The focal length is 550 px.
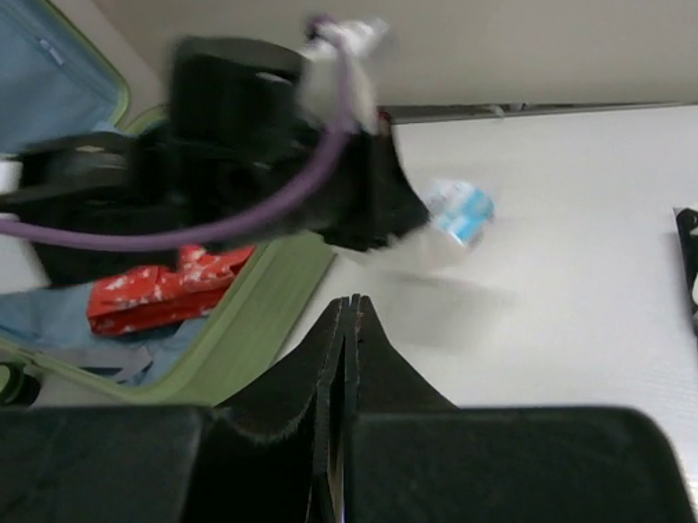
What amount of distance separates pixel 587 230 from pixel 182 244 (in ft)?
1.37

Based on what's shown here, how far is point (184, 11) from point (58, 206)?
27.36 inches

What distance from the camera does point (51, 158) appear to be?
0.29 metres

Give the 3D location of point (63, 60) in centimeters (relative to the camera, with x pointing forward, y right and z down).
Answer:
(76.6, -40.1, -28.3)

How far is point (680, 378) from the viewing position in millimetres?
416

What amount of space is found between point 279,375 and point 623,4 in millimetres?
652

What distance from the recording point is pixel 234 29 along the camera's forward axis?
83.6cm

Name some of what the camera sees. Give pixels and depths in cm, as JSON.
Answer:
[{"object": "packet", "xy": [459, 213], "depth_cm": 46.0}]

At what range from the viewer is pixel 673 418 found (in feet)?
1.31

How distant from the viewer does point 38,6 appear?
28.56 inches

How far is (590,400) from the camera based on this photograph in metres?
0.43

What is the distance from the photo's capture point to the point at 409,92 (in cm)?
80.6

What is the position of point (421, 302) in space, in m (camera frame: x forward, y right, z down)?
(0.564, 0.075, 0.042)

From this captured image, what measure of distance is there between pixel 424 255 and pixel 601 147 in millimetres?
302

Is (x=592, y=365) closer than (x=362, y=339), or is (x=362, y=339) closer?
(x=362, y=339)

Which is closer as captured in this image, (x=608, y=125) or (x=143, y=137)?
(x=143, y=137)

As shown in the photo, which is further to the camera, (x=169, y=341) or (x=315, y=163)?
(x=169, y=341)

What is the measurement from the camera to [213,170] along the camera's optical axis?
0.959 feet
